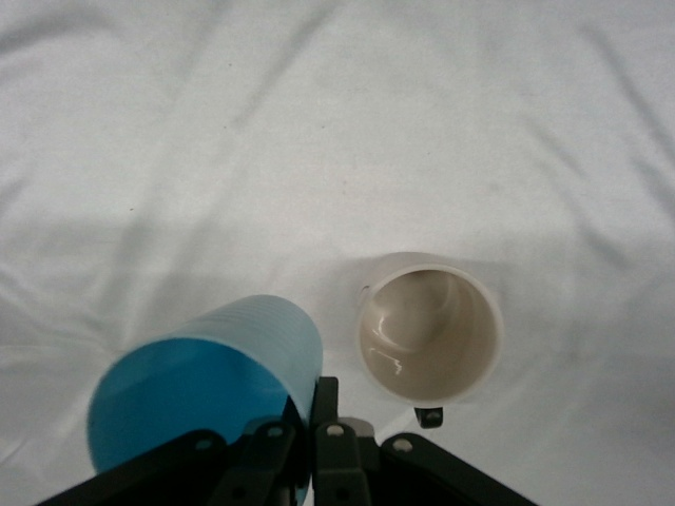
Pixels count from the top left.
<question>Is pixel (514,444) less than 80 cm out from the lens? (yes/no)</question>
<answer>Yes</answer>
<question>So how far away from us is pixel (289,254) in this picture? Measure in cm. Digits only.</question>
<answer>33.7</answer>
<question>Range to pixel (294,187)? Measure in cm. Digits only.</question>
<answer>32.9</answer>
<question>Find the real distance, not the image one, between pixel (650,438) and pixel (176,264). Measure in cm. Digits only.</question>
<answer>43.2</answer>
<question>If I'm looking through this camera, how far away is pixel (77,268)? Measure in cm. Digits only.</question>
<answer>34.5</answer>
<question>How far is pixel (77,268) located from pixel (514,444)? Measure in cm. Digits only.</question>
<answer>40.6</answer>
